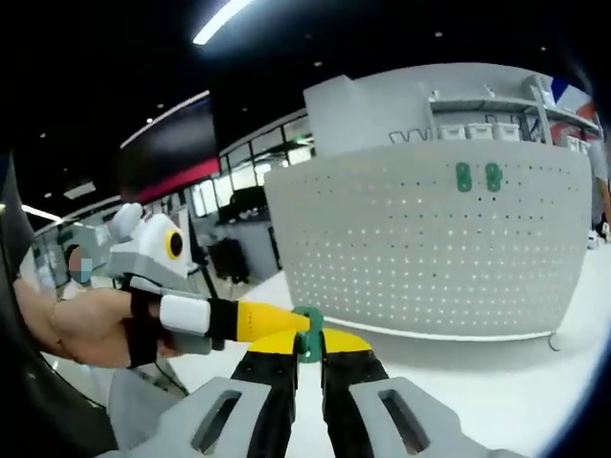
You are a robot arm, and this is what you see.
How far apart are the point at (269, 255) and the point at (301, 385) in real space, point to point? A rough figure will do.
2.2 meters.
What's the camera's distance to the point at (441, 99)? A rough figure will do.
1.4 meters.
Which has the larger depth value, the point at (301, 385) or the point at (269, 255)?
The point at (269, 255).
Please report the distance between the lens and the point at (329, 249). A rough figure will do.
0.4 meters.
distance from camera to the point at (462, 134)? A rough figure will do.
1.4 meters.
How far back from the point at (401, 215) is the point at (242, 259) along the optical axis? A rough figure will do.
2.4 meters.
